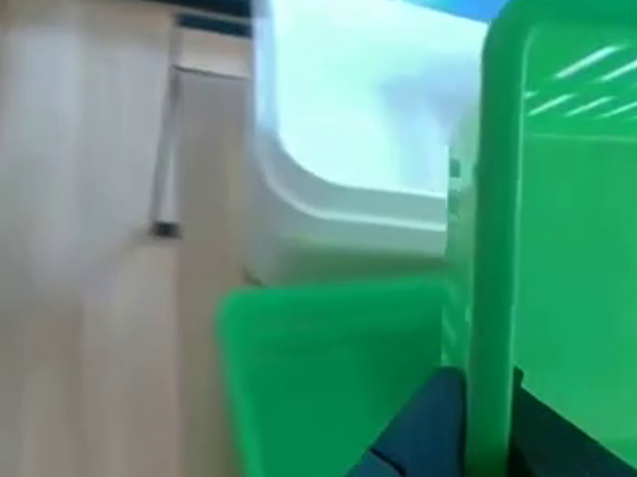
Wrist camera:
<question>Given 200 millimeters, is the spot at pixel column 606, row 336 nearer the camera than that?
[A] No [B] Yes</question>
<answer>[B] Yes</answer>
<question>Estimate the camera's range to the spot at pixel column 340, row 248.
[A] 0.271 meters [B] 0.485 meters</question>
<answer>[A] 0.271 meters</answer>
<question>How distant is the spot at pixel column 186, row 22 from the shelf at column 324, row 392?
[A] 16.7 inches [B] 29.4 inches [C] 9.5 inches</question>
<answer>[A] 16.7 inches</answer>
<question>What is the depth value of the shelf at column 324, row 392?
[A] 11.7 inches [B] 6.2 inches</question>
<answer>[A] 11.7 inches</answer>
